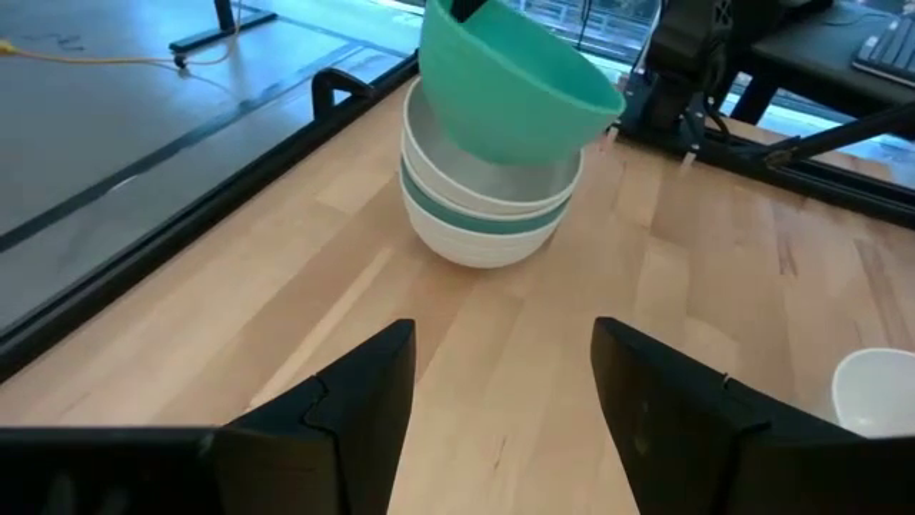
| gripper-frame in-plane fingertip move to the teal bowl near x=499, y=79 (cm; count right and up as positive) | 1.1, 6.3 |
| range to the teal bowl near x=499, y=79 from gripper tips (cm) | 19.3 |
